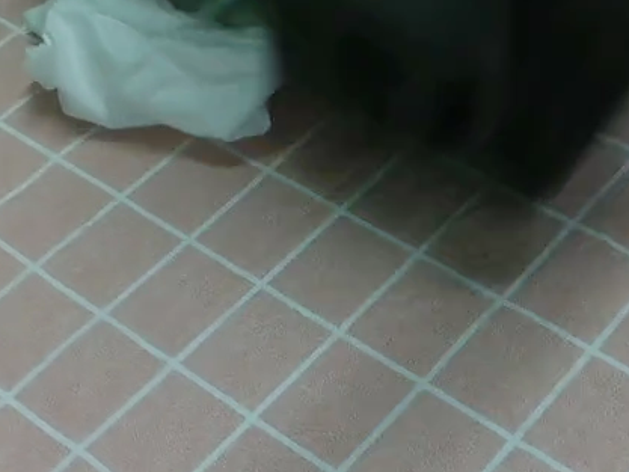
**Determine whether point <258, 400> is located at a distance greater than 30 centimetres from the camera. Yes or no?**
Yes.

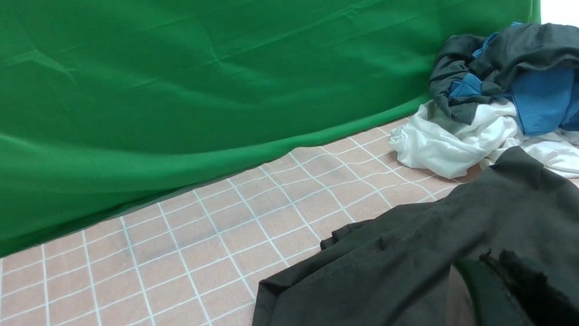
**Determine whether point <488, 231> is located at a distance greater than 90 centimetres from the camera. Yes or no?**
No.

